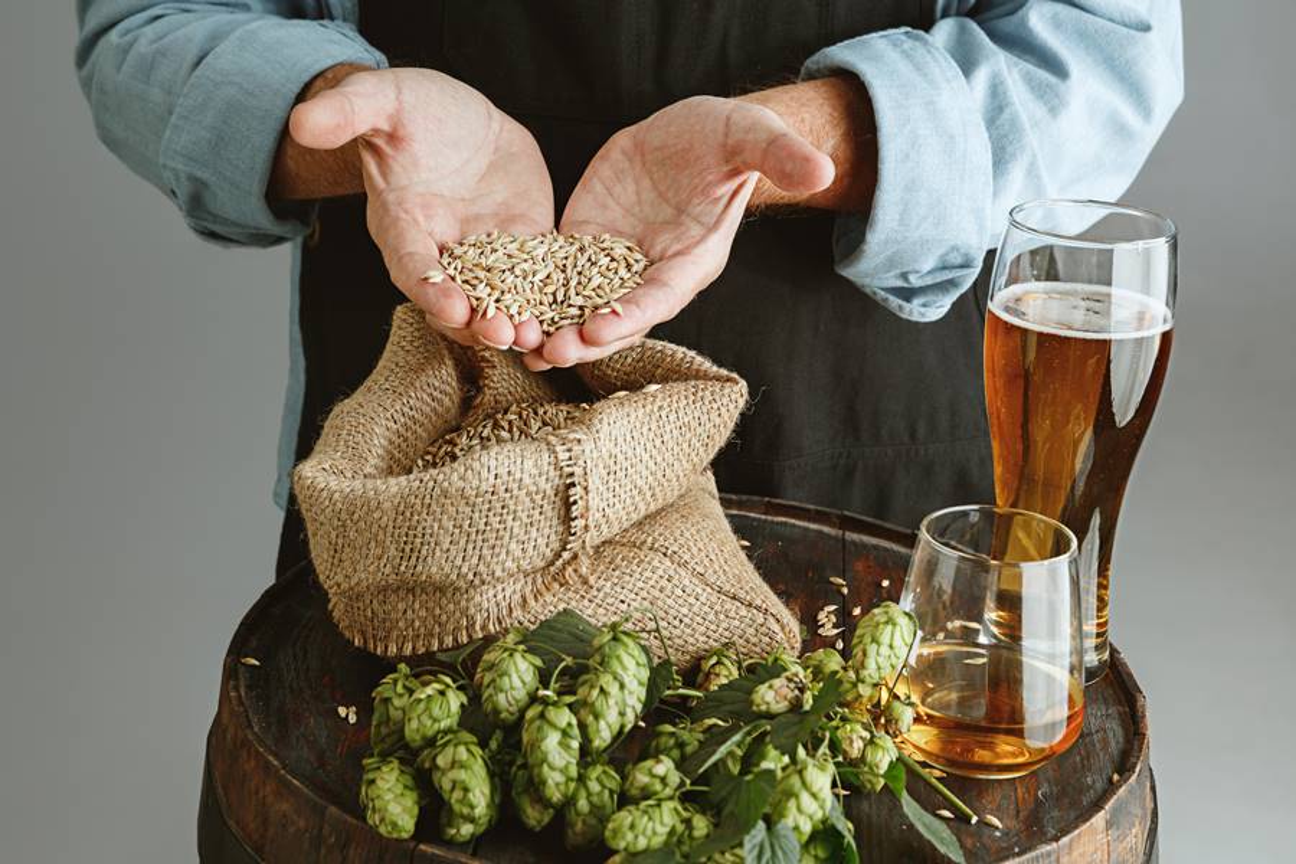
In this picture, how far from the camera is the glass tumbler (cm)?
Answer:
around 88.5 cm
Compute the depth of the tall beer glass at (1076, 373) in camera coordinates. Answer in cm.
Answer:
around 98.5 cm
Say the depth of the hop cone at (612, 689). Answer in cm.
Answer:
around 86.0 cm
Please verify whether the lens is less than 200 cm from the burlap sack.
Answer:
yes
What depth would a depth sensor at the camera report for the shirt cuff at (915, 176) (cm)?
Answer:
around 115.4 cm
